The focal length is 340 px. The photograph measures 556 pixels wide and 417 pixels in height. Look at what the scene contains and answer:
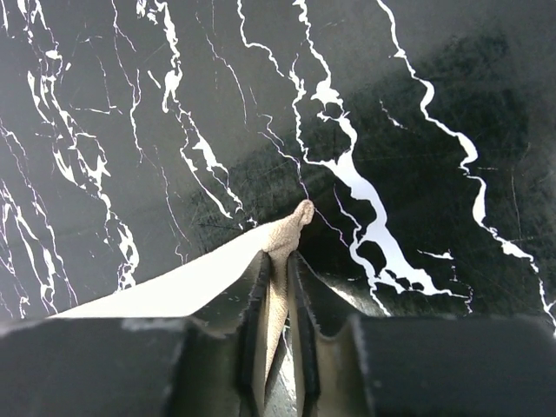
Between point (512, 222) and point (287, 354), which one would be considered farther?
point (287, 354)

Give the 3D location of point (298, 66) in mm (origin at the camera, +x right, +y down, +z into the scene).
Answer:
(7, -57, 132)

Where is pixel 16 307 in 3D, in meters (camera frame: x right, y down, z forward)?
(-0.252, 0.091, 0.319)

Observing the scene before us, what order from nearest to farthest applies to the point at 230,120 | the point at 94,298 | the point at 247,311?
the point at 247,311 → the point at 230,120 → the point at 94,298

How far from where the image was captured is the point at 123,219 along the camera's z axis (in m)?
0.21

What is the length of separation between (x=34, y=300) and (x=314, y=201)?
0.29 metres

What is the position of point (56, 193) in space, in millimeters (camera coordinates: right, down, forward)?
(-161, -14, 240)

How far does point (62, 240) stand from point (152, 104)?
0.468ft

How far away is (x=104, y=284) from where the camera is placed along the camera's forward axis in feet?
0.77

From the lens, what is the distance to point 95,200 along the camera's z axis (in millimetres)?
217

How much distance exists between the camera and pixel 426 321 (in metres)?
0.03

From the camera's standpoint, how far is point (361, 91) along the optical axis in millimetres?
123

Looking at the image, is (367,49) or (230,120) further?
(230,120)

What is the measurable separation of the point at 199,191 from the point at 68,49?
123 mm

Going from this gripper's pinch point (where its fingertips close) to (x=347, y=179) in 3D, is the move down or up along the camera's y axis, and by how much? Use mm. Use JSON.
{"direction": "up", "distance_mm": 32}

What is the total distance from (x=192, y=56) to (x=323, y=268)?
0.372 feet

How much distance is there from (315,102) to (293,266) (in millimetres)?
64

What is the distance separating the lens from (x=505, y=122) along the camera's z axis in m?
0.10

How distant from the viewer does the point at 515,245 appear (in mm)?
110

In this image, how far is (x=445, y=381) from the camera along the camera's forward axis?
30mm

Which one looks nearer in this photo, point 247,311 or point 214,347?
point 214,347

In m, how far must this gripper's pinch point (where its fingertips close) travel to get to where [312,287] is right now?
0.05

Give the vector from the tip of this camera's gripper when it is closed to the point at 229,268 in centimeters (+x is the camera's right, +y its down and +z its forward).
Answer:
(-2.3, 0.8, 1.6)

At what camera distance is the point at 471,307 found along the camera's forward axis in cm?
12.1

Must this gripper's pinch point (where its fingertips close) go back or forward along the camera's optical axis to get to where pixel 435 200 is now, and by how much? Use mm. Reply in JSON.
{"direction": "back", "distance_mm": 31}

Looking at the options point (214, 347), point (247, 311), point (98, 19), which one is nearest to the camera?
point (214, 347)

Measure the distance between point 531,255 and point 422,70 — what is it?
2.74 inches
